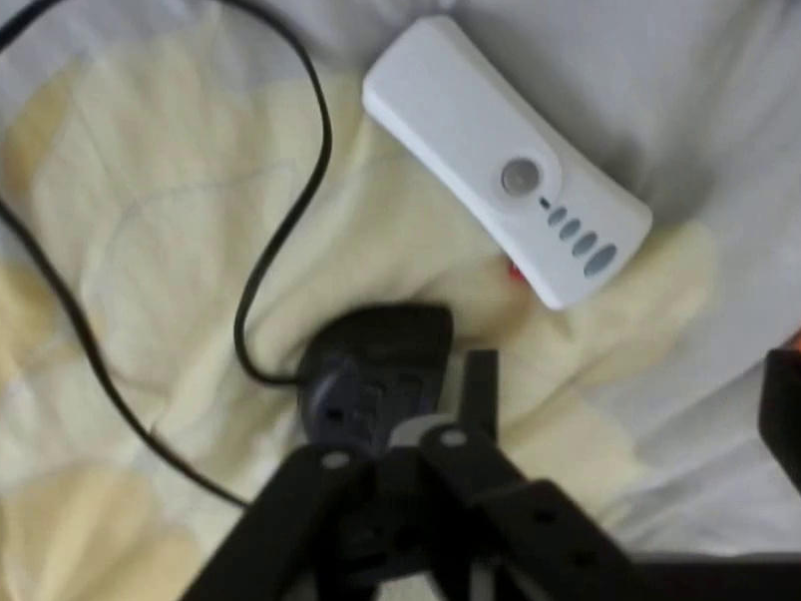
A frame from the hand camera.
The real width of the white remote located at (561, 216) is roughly 0.044 meters.
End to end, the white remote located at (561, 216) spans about 0.128 meters.
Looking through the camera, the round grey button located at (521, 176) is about 0.287 meters away.
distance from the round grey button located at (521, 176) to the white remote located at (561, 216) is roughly 0.023 meters
